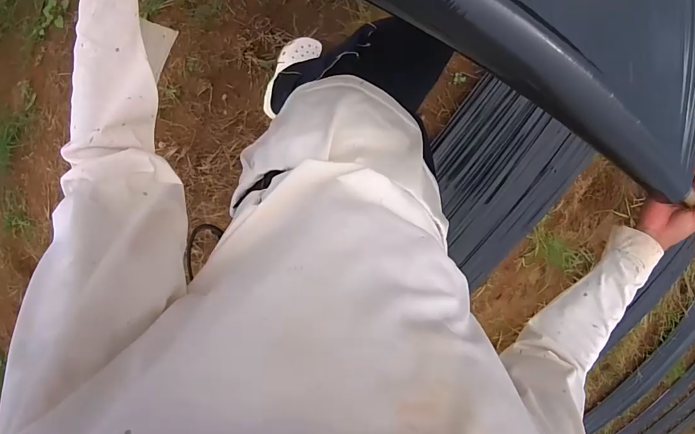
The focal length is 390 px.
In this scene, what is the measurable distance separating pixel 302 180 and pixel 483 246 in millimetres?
1234

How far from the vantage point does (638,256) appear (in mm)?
427

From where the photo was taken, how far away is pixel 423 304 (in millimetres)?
296

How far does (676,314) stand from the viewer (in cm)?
208.9

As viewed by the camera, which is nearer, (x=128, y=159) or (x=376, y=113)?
(x=128, y=159)

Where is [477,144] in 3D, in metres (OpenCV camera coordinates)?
(0.449, -0.248, 1.292)

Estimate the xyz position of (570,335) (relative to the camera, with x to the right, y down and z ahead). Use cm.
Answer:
(28.0, 15.5, 42.4)

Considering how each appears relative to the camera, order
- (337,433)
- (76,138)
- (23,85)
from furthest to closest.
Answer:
(23,85), (76,138), (337,433)

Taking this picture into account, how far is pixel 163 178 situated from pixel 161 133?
1035 mm

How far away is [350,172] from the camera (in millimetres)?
384

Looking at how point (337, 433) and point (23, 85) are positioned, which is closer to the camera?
point (337, 433)

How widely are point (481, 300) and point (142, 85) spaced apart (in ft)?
5.91

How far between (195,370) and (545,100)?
385 mm

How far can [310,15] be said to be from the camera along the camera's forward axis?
113.7 centimetres

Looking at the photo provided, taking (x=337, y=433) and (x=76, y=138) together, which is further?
(x=76, y=138)

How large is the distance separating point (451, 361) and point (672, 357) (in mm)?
3524

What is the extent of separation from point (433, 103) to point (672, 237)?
0.98 meters

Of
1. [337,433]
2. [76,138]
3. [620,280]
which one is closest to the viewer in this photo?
[337,433]

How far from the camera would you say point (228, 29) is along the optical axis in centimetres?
107.0

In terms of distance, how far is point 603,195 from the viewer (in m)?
1.62

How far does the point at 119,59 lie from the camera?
11.46 inches

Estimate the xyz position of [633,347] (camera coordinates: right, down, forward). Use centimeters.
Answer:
(192.3, 92.8, 203.2)

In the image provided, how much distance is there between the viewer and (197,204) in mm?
1475
